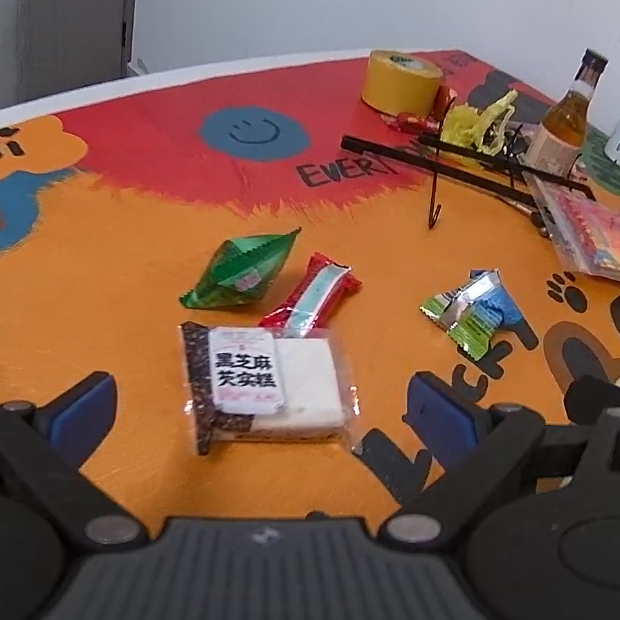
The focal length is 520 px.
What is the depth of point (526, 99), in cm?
66.2
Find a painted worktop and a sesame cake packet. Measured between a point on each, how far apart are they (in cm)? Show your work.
Painted worktop: pixel (104, 279), depth ≈ 28.7 cm
Sesame cake packet: pixel (270, 389), depth ≈ 21.8 cm
Gap in the image plane ≈ 10.4 cm
Depth gap = 28.7 - 21.8 = 6.9 cm
Total distance = sqrt(gap in the image plane^2 + depth gap^2) = sqrt(10.4^2 + 6.9^2) = 12.5 cm
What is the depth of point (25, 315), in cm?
25.8
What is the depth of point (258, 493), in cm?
21.0
